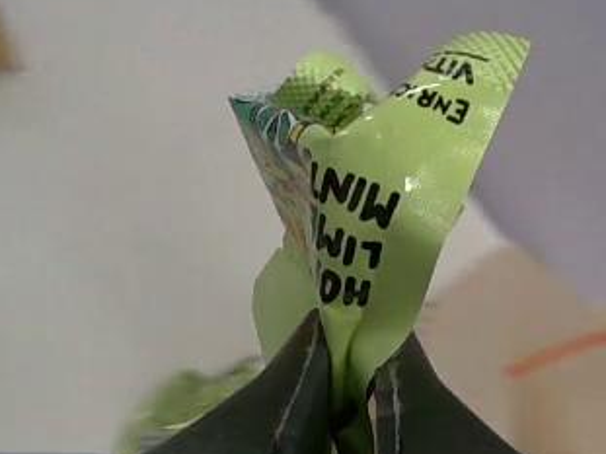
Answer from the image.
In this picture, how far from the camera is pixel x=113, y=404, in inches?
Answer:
20.9 inches.
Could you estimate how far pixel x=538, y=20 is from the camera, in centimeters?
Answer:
56.9 centimeters.
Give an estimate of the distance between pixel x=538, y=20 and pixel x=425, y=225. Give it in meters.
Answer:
0.511 meters.
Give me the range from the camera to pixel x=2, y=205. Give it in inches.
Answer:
22.3 inches.
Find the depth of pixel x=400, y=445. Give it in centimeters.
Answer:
8.3 centimeters.
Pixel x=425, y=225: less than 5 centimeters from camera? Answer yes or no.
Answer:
No.
